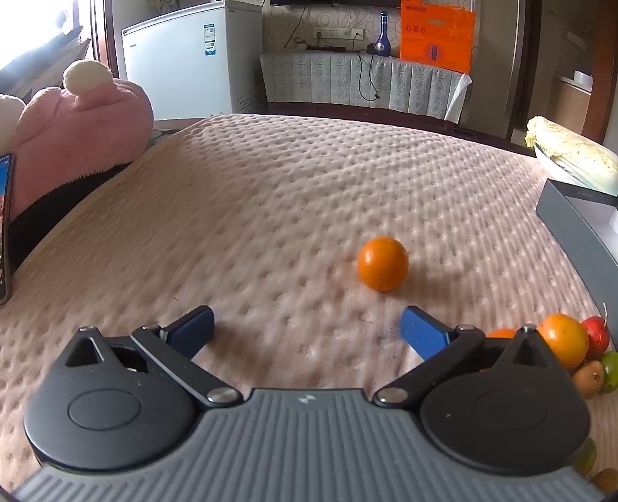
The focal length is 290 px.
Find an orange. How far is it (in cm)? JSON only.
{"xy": [382, 263], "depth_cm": 16.1}
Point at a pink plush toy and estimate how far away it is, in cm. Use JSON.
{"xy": [80, 128], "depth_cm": 22.2}
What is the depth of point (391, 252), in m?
0.163
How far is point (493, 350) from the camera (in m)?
0.078
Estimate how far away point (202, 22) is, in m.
1.189
